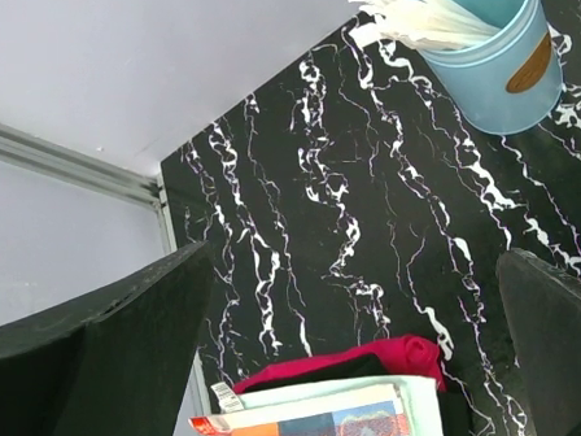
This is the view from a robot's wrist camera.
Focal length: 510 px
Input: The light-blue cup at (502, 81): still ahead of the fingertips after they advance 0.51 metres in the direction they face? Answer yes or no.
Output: no
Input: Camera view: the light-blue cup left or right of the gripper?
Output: right
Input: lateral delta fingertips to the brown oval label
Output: right by 0.141 metres
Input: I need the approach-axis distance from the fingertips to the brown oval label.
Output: around 0.266 metres
